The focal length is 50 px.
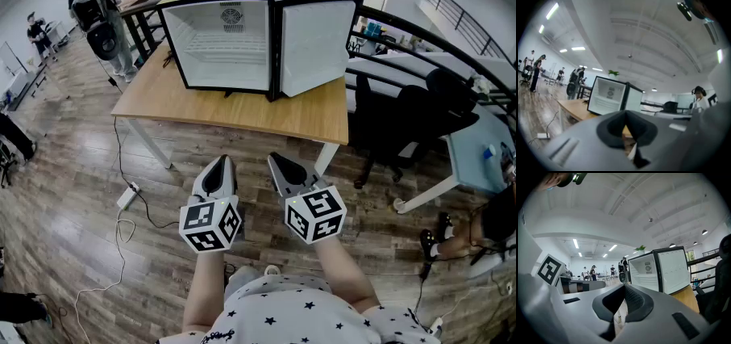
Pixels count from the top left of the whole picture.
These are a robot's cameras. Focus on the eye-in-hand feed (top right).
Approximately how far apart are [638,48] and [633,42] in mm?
383

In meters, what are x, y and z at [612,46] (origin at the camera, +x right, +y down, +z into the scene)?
(-0.592, -1.889, 2.058)

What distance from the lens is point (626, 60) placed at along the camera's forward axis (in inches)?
116.38

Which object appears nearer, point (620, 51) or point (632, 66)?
point (620, 51)

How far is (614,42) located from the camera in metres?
1.885

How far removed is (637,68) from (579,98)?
350.4 cm

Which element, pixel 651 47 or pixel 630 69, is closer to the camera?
pixel 651 47

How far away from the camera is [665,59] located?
2094mm

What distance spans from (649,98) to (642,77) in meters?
2.474

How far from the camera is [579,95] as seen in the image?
1202 millimetres

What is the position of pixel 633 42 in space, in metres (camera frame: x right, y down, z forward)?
(0.370, -1.871, 1.793)

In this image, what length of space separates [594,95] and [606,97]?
0.191m

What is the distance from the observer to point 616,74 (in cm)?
69.6

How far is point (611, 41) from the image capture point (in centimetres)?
174.2

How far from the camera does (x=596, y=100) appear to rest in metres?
0.677

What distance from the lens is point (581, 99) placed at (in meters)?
0.806

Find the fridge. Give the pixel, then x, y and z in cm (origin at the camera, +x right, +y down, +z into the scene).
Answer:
[611, 95], at (-20.2, 16.3, 74.8)

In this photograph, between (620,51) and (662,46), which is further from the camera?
(620,51)
